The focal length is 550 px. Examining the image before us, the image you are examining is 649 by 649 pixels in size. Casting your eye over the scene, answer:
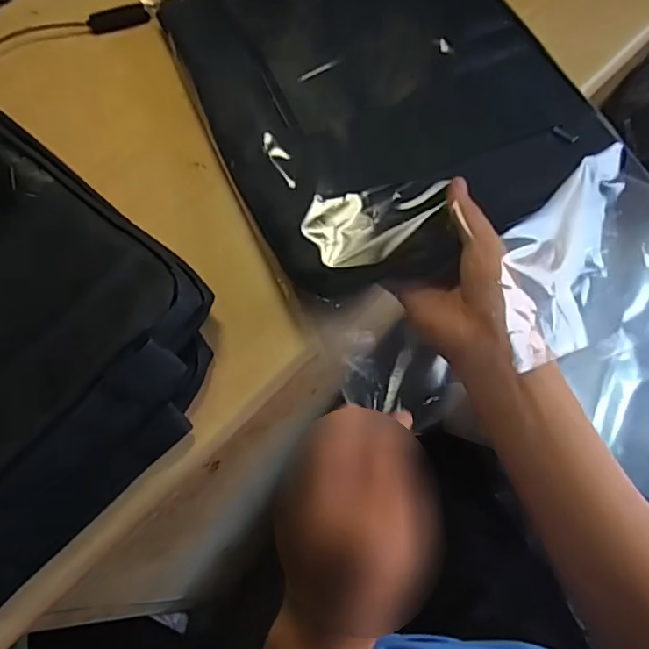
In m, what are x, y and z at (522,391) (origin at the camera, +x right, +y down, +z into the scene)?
(0.117, 0.040, 0.319)

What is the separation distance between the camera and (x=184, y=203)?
449 millimetres

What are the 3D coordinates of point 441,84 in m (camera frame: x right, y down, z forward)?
(0.094, -0.188, 0.441)

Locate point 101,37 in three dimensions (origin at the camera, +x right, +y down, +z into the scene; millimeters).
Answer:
(-212, -274, 555)

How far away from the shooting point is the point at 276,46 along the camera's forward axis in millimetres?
482

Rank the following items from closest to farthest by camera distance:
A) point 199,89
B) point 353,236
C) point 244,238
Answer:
point 353,236
point 244,238
point 199,89

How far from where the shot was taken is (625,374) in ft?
1.63

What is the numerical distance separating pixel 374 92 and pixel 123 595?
0.49 m

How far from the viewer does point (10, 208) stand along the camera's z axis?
39.9 cm

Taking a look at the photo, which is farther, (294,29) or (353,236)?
(294,29)

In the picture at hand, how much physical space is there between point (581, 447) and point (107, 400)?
280 mm

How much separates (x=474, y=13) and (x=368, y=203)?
22.7 centimetres

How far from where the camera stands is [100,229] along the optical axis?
383mm

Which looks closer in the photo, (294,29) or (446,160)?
(446,160)

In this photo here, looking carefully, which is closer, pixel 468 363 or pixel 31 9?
pixel 468 363

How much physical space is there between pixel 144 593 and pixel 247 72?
1.621 ft

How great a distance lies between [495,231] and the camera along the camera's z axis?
0.35m

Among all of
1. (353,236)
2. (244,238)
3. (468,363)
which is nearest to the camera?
(468,363)

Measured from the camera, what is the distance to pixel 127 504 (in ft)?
1.17

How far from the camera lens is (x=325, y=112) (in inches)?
17.41

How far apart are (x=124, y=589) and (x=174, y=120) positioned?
418 mm

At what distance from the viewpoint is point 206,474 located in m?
0.47

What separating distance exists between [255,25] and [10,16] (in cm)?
26.9
